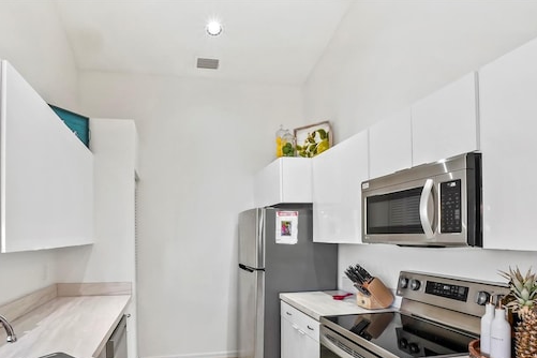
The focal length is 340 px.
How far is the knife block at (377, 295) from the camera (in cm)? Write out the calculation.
Edge pixels: (356, 295), (394, 295)
Physical size ≈ 25.0 cm
Apparent size = 394 − 356 = 38 px
Distance = focal length × physical size ÷ apparent size = 340 × 25.0 ÷ 38 = 223.7 cm
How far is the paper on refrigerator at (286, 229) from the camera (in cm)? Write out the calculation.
Edge pixels: (286, 210), (286, 244)
Physical size ≈ 28.4 cm
Apparent size = 244 − 210 = 34 px
Distance = focal length × physical size ÷ apparent size = 340 × 28.4 ÷ 34 = 284.0 cm
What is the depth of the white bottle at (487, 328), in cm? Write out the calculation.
Edge pixels: (489, 301), (483, 355)
Physical size ≈ 19.2 cm
Apparent size = √((489 − 483)² + (355 − 301)²) = 54 px
Distance = focal length × physical size ÷ apparent size = 340 × 19.2 ÷ 54 = 120.9 cm
